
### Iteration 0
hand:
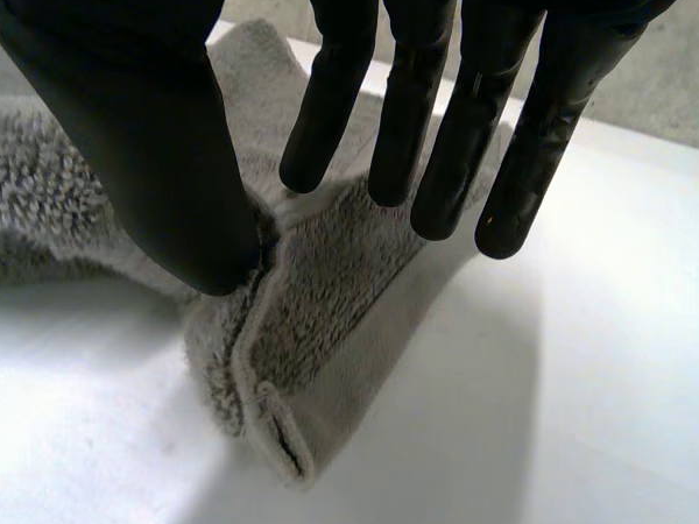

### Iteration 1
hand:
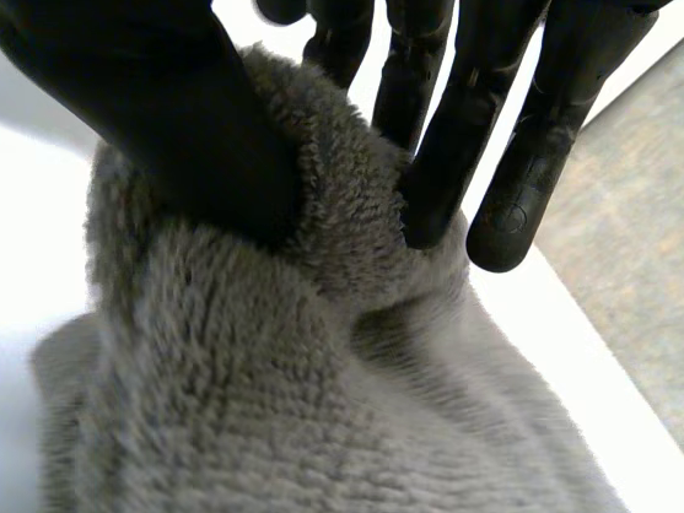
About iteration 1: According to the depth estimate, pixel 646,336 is 61 cm from the camera.
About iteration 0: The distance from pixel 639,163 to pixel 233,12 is 58 cm.
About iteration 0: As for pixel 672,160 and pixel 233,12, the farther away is pixel 233,12.
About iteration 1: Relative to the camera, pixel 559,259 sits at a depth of 75 cm.
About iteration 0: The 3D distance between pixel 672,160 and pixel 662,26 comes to 16 cm.
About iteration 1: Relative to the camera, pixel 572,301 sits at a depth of 70 cm.
